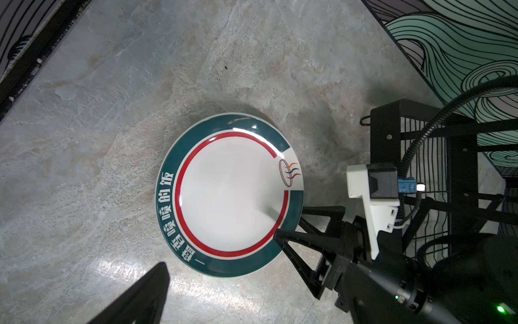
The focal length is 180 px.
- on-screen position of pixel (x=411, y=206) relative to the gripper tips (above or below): above
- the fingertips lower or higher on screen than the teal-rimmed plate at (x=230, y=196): lower
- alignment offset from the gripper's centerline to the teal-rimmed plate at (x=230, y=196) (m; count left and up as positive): (+0.035, -0.063)
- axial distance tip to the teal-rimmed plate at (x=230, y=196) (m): 0.147
